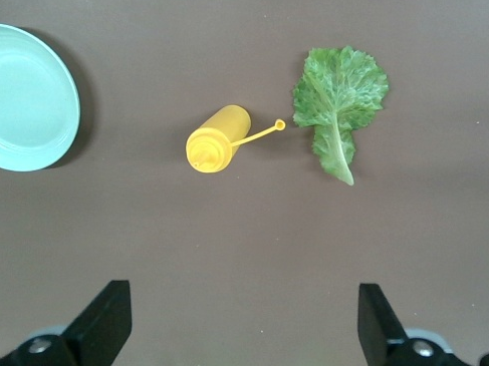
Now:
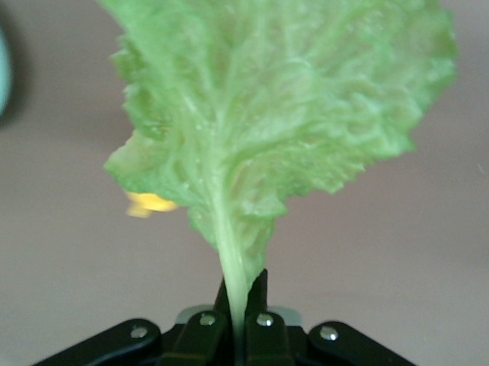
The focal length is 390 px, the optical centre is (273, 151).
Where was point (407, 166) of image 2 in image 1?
[413, 133]
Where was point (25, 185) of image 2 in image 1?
[96, 207]
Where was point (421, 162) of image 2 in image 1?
[424, 127]
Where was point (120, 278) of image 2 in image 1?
[182, 286]
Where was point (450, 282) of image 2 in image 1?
[480, 239]
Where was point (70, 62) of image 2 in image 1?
[128, 94]
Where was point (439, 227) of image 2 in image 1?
[455, 185]
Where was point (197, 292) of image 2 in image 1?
[251, 289]
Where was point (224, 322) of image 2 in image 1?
on the gripper
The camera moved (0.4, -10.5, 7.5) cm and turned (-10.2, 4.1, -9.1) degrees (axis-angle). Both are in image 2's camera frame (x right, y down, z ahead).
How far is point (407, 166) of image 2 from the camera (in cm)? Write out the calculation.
Match in image 1: (413, 133)
Lens distortion: small
Corrected for the turn = (413, 133) rotated by (10.2, -4.1, 9.1) degrees = (391, 84)
Shift in y = 84 − 166 = -82 px
Pixels from centre = 84 − 151 = -67 px
Depth = (focal length × move down − pixels from centre × move ahead) / shift = (390 × (-10.5) − (-67) × 7.5) / (-82) = (-4095 − (-502.5)) / (-82) = -3592.5 / (-82) = 43.8 cm
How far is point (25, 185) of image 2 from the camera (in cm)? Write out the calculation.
Match in image 1: (96, 207)
Lens distortion: small
Corrected for the turn = (96, 207) rotated by (10.2, -4.1, 9.1) degrees = (61, 106)
Shift in y = 106 − 185 = -79 px
Pixels from centre = 106 − 151 = -45 px
Depth = (focal length × move down − pixels from centre × move ahead) / shift = (390 × (-10.5) − (-45) × 7.5) / (-79) = (-4095 − (-337.5)) / (-79) = -3757.5 / (-79) = 47.6 cm
